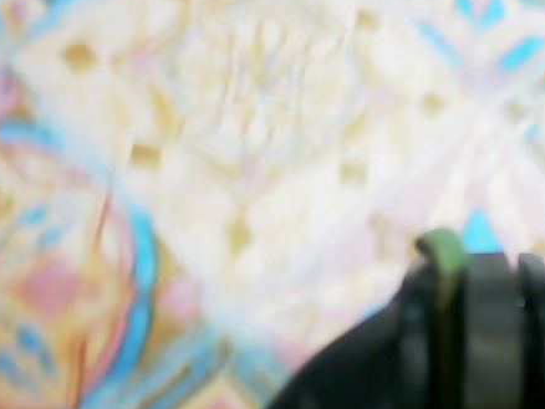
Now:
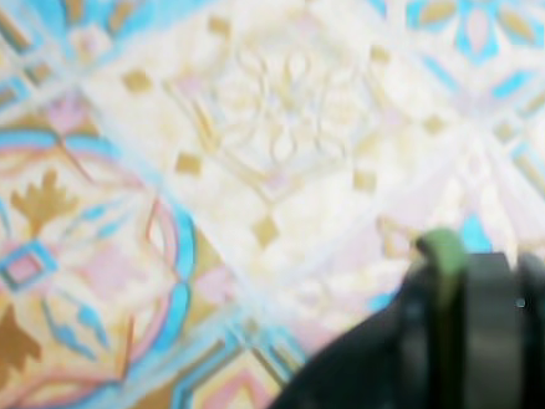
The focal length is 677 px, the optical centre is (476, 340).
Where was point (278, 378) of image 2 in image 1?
[254, 406]
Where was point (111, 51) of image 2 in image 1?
[47, 19]
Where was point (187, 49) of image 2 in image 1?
[139, 15]
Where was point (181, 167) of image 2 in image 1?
[135, 159]
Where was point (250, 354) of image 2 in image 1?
[224, 381]
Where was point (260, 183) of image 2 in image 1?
[231, 177]
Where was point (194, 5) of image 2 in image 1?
out of view
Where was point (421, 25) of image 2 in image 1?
out of view
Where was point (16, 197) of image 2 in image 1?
out of view
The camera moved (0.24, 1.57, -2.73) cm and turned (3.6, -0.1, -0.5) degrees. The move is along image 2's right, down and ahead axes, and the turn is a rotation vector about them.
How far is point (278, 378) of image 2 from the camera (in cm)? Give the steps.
Match in image 1: (254, 406)
Lens distortion: small
Corrected for the turn = (254, 406) rotated by (-3.6, 0.1, 0.5) degrees = (253, 447)
Shift in y = 447 − 378 = 69 px
Pixels from centre = 447 − 340 = 107 px
Depth = (focal length × move down − pixels from centre × move ahead) / shift = (677 × 1.57 − 107 × (-2.73)) / 69 = (1062.89 − (-292.11)) / 69 = 1355 / 69 = 19.6 cm
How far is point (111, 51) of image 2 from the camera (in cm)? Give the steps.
Match in image 1: (47, 19)
Lens distortion: small
Corrected for the turn = (47, 19) rotated by (-3.6, 0.1, 0.5) degrees = (63, 66)
Shift in x = 63 − 111 = -48 px
Pixels from centre = 63 − 476 = -413 px
Depth = (focal length × move right − pixels from centre × move ahead) / shift = (677 × 0.24 − (-413) × (-2.73)) / (-48) = (162.48 − 1127.49) / (-48) = -965.01 / (-48) = 20.1 cm
